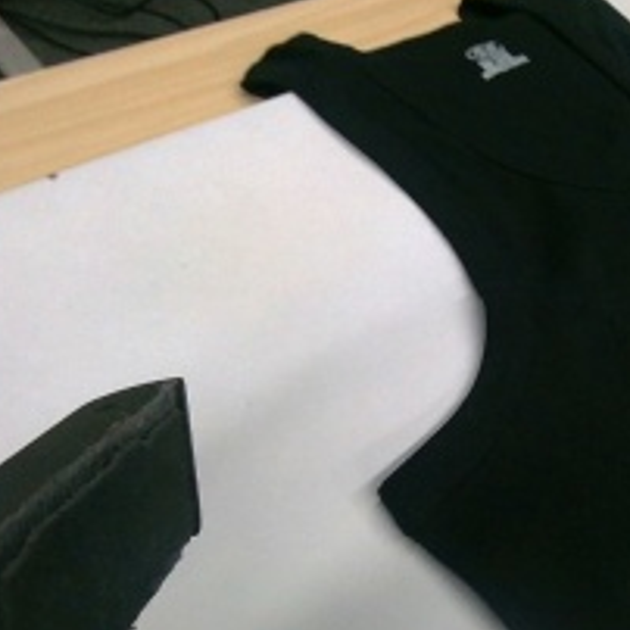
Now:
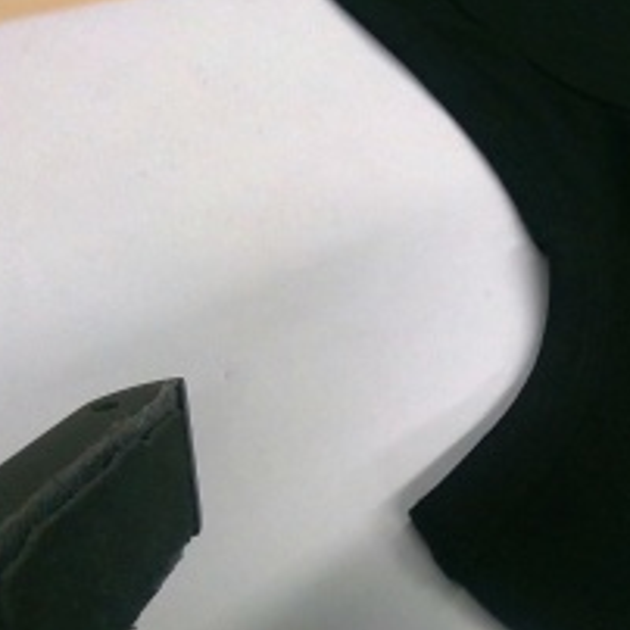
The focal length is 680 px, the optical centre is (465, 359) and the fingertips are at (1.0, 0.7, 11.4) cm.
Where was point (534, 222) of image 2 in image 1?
[477, 277]
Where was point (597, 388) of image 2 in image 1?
[521, 396]
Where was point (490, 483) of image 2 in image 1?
[437, 467]
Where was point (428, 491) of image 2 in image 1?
[392, 472]
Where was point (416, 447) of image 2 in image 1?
[385, 447]
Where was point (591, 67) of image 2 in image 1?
[527, 150]
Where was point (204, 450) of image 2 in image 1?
[206, 457]
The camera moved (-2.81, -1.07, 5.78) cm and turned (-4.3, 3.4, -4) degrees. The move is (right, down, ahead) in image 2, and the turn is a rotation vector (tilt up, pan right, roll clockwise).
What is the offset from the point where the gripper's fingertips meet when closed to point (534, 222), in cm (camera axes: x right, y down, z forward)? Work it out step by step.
Match in image 1: (477, 277)
Lens distortion: small
Corrected for the turn = (477, 277) rotated by (4.3, -3.4, 4) degrees = (444, 224)
Parallax in x = 444 - 534 = -90 px
Pixels from centre = 444 - 465 = -21 px
Depth = (focal length · move right - pixels from centre · move ahead) / parallax = (680 · (-2.81) - (-21) · 5.78) / (-90) = (-1910.8 - (-121.38)) / (-90) = -1789.42 / (-90) = 19.9 cm
Right of the camera = (x - centre x) · depth / focal length = (534 - 465) · 19.9 / 680 = 2.0 cm
Down from the camera = (y - centre y) · depth / focal length = (222 - 359) · 19.9 / 680 = -4.0 cm
Offset = (right, down, depth) - fingertips = (2.0, -4.0, 19.9) - (1.0, 0.7, 11.4) = (1.0, -4.7, 8.5) cm
Between the fingers? no
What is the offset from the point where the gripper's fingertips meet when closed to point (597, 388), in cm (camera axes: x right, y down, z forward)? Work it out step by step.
Match in image 1: (521, 396)
Lens distortion: small
Corrected for the turn = (521, 396) rotated by (4.3, -3.4, 4) degrees = (480, 347)
Parallax in x = 480 - 597 = -117 px
Pixels from centre = 480 - 465 = 15 px
Depth = (focal length · move right - pixels from centre · move ahead) / parallax = (680 · (-2.81) - 15 · 5.78) / (-117) = (-1910.8 - 86.7) / (-117) = -1997.5 / (-117) = 17.1 cm
Right of the camera = (x - centre x) · depth / focal length = (597 - 465) · 17.1 / 680 = 3.3 cm
Down from the camera = (y - centre y) · depth / focal length = (388 - 359) · 17.1 / 680 = 0.7 cm
Offset = (right, down, depth) - fingertips = (3.3, 0.7, 17.1) - (1.0, 0.7, 11.4) = (2.3, 0.0, 5.7) cm
Between the fingers? no
